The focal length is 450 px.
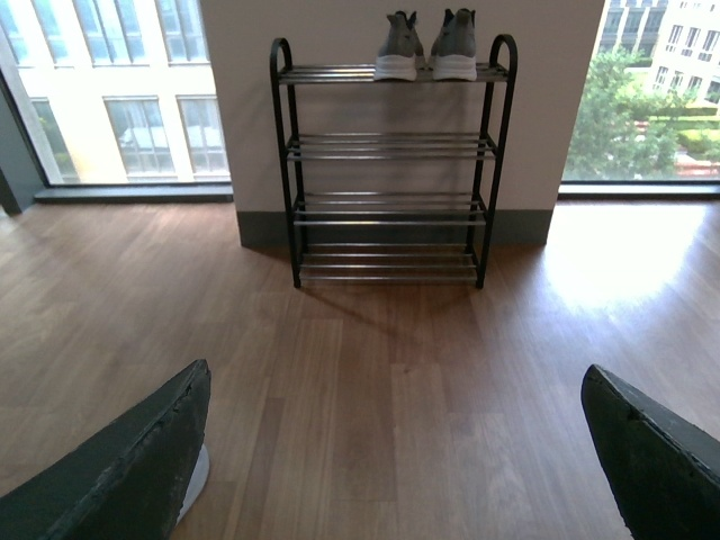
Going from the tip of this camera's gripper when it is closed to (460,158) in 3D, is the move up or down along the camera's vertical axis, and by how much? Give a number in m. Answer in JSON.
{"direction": "up", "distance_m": 0.344}

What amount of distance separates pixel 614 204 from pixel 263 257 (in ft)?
4.109

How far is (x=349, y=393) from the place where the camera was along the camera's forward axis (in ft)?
2.838

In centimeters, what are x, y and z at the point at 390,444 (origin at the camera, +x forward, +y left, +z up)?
(77.1, -5.3, -29.2)

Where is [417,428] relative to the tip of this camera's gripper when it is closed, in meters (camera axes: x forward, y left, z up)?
(0.698, -0.095, -0.250)

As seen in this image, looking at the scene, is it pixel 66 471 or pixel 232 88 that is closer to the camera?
pixel 66 471

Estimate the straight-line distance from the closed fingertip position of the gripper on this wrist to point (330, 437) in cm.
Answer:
73.4

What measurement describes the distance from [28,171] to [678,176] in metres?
2.449

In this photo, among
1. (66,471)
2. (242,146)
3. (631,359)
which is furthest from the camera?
(242,146)

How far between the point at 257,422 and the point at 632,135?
5.359 ft

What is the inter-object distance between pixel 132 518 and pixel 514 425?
2.701 ft

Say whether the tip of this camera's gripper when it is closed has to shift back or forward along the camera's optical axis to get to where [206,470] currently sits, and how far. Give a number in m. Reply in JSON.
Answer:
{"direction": "forward", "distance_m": 0.632}

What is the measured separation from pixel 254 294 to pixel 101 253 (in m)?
0.547

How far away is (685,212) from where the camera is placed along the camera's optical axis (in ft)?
5.061

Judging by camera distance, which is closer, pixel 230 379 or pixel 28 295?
pixel 230 379

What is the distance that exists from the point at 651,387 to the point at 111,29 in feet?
6.164

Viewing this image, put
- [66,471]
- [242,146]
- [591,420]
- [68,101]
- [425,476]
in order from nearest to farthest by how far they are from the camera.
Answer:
[66,471] < [591,420] < [425,476] < [242,146] < [68,101]

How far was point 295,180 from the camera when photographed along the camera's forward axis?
1.302m

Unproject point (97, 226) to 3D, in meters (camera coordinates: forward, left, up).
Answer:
(1.479, 0.874, 0.162)

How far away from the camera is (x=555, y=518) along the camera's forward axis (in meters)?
0.659

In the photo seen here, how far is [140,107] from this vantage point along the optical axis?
1648mm

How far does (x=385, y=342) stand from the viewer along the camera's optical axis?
0.984 m

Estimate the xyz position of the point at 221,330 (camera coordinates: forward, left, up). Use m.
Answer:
(1.021, 0.317, -0.125)

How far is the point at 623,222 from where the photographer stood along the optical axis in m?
1.482

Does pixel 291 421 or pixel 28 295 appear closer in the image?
pixel 291 421

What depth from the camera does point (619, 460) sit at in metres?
0.086

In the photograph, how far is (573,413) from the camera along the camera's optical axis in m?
0.817
